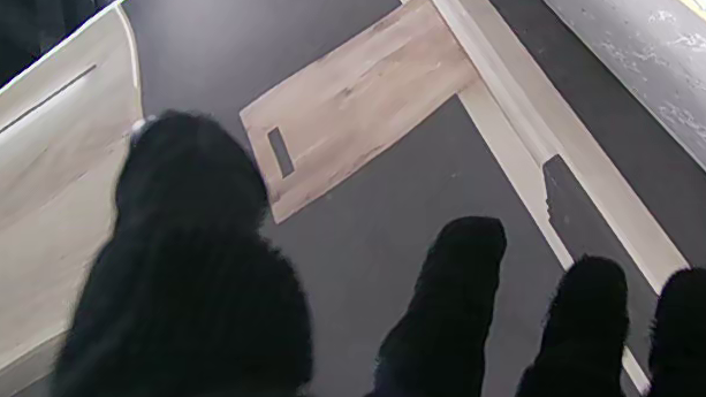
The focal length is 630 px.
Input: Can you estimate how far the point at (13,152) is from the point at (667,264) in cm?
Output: About 105.8 cm.
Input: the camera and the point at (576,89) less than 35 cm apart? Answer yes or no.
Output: No.
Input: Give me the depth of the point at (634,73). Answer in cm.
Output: About 44.4 cm.
